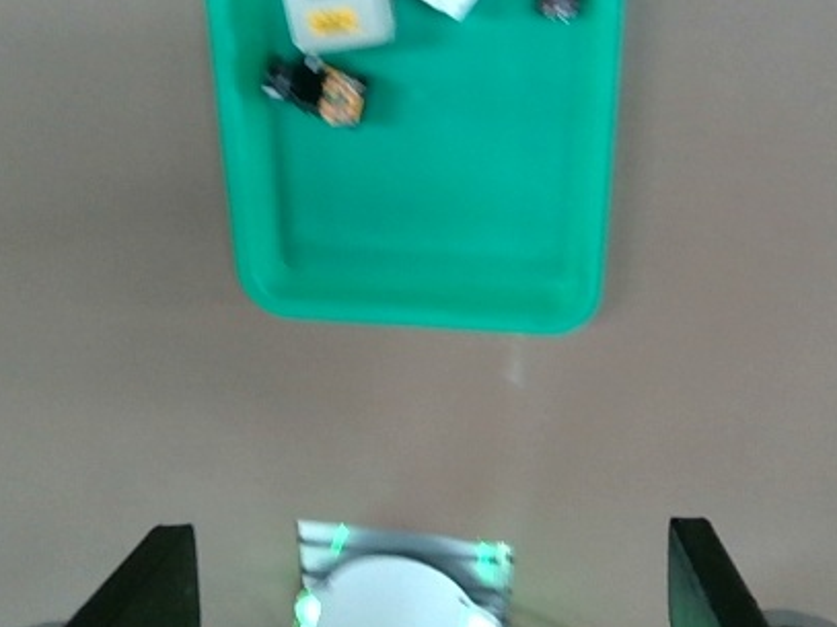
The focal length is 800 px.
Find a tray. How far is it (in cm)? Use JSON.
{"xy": [455, 210], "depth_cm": 57.6}
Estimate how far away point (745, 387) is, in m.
0.61
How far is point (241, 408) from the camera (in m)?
0.67
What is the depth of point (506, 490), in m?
0.67
